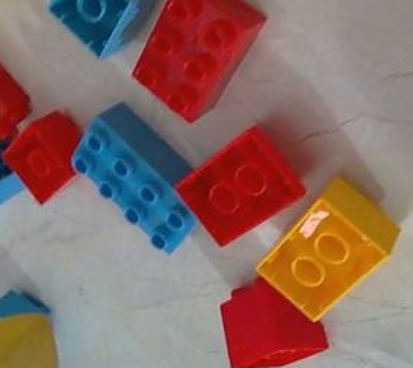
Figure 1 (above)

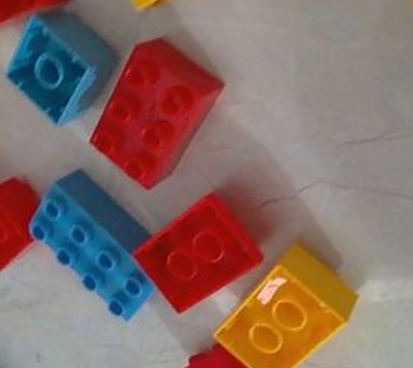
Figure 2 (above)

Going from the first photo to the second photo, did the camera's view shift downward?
no
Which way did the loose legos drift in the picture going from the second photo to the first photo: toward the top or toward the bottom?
toward the top
